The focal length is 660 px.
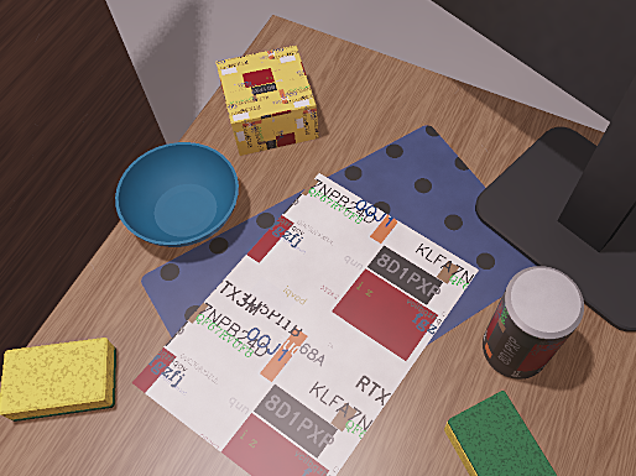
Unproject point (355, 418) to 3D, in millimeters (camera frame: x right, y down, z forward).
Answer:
(36, 170, 615)

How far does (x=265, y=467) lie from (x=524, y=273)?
0.289m

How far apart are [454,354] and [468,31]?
4.594 feet

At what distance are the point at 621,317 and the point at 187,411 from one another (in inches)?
17.11

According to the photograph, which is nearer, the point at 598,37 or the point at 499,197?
the point at 598,37

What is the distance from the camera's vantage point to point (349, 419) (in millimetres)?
615

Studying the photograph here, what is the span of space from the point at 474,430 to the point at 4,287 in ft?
2.733

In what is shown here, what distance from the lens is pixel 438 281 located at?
0.678 m

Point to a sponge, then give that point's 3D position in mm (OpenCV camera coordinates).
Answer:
[501,455], at (159, 189, 557)

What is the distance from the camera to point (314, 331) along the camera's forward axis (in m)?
0.659

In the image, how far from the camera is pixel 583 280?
659 millimetres

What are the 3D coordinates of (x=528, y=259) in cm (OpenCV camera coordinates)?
(22.3, 2.2, 68.1)

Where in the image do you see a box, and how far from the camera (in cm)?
(269, 99), 72.8 cm

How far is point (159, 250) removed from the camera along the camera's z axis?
0.714m

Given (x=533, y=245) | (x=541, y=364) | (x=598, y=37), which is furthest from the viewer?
(x=533, y=245)

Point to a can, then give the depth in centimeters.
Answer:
(532, 322), 52.3 centimeters

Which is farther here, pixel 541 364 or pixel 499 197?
pixel 499 197

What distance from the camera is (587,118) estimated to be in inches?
65.37

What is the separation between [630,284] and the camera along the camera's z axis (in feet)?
2.142

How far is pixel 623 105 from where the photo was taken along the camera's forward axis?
1.718ft
